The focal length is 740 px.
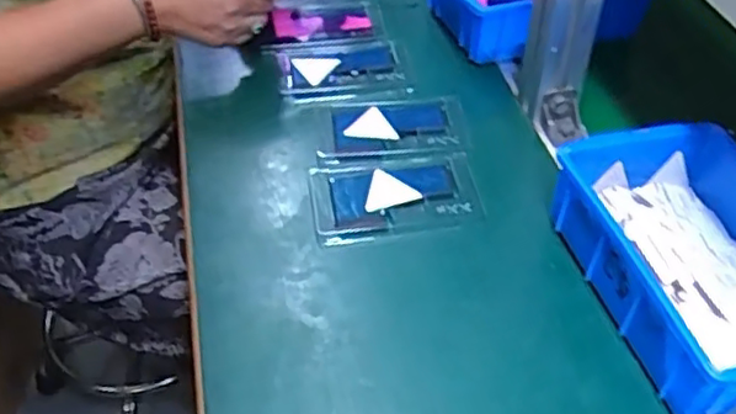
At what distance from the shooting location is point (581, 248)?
1.689 ft

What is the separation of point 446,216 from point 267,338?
0.541ft

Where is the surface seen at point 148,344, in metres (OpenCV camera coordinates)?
(-0.250, 0.156, 0.845)

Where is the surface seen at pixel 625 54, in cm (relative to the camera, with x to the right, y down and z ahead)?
(26.4, -15.5, 75.9)

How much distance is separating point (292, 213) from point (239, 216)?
0.041 m

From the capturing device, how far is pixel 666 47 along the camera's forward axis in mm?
744

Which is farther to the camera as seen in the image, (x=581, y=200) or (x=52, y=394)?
(x=52, y=394)

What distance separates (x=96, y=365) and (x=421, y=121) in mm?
932

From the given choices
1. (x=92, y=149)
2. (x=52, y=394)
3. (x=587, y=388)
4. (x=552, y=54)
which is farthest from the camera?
(x=52, y=394)

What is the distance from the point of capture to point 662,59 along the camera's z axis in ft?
2.479

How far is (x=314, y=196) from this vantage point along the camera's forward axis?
58.4 centimetres

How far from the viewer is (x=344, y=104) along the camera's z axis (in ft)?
2.159

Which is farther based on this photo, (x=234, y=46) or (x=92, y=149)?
(x=92, y=149)

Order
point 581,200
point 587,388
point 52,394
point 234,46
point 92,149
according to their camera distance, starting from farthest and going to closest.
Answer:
point 52,394
point 92,149
point 234,46
point 581,200
point 587,388

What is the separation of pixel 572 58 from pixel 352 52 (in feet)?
0.714

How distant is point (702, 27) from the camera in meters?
0.713

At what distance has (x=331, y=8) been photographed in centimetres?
77.1

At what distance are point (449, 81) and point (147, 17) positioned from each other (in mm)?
272

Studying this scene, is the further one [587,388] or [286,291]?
[286,291]

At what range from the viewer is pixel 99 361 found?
1.319 meters

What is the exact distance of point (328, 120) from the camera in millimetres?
647

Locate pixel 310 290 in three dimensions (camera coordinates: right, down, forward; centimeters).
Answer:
(-4.0, 5.8, 52.0)

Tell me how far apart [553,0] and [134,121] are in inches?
18.12
